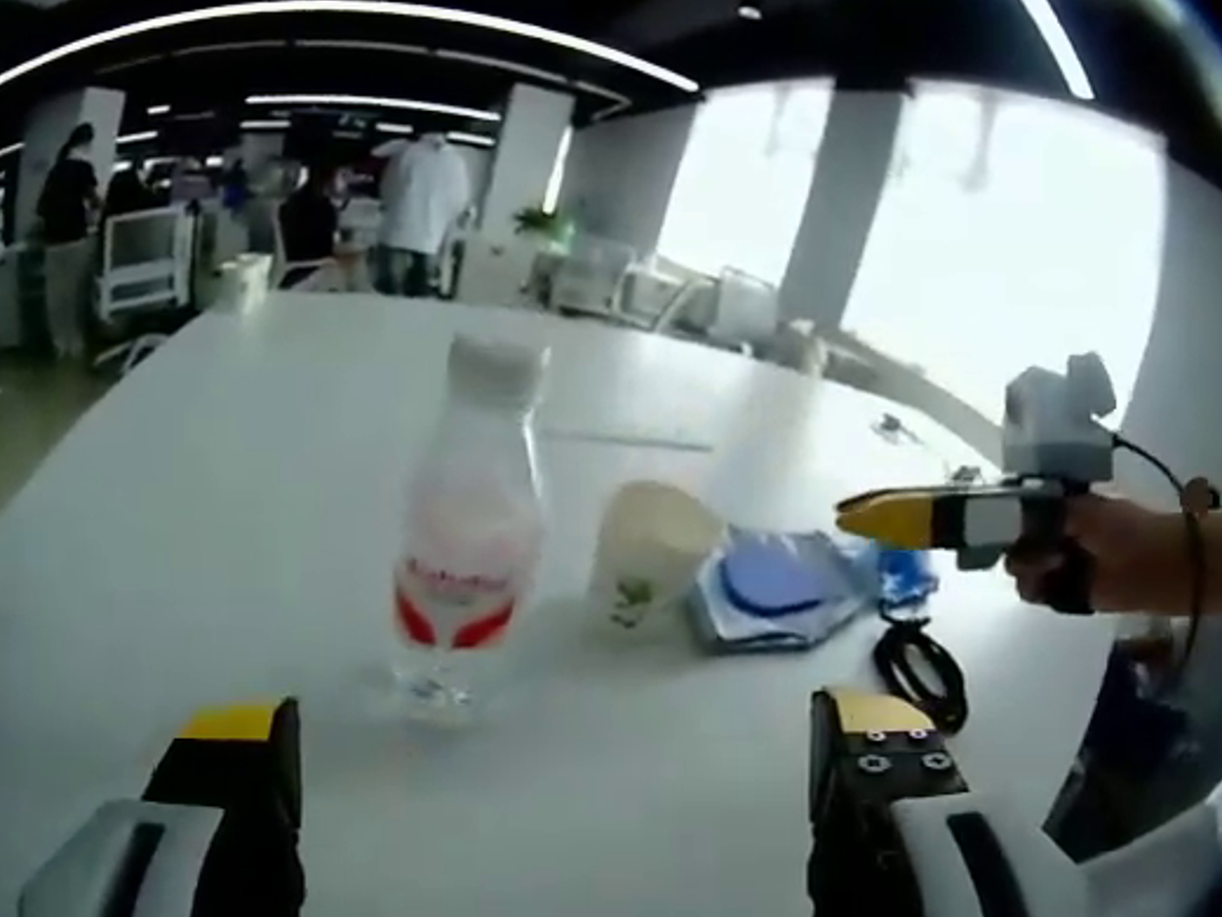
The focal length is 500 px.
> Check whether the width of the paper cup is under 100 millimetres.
yes
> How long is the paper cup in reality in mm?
93 millimetres
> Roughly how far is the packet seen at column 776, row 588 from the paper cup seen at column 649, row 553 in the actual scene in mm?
167 millimetres
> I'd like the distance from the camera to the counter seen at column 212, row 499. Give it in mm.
311 millimetres
